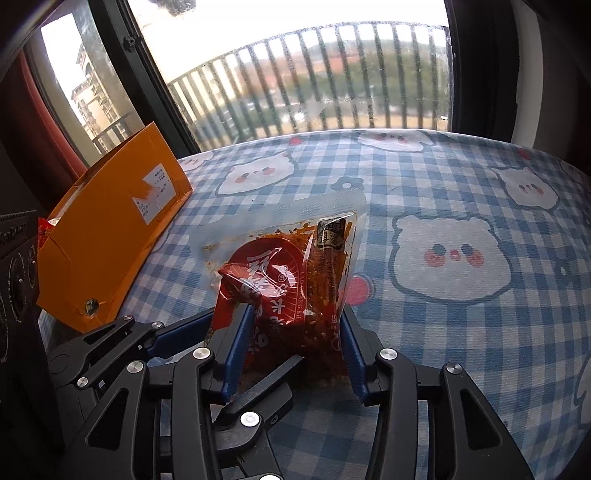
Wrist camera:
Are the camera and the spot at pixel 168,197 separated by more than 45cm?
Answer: nope
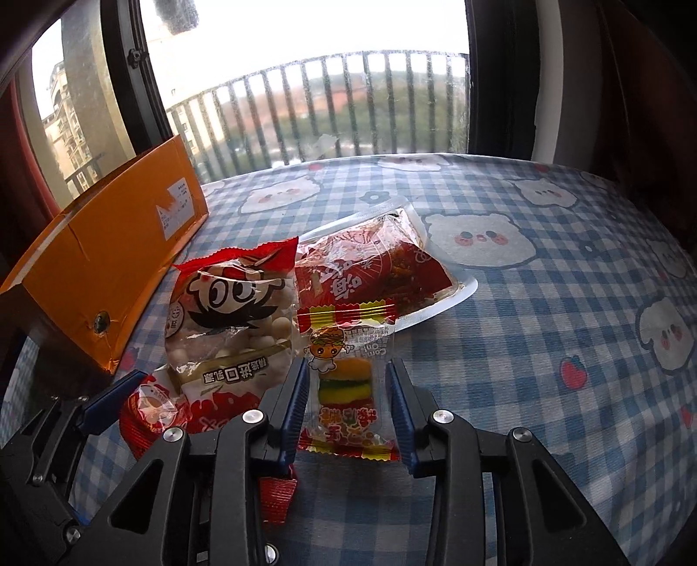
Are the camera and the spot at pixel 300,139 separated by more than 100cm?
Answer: yep
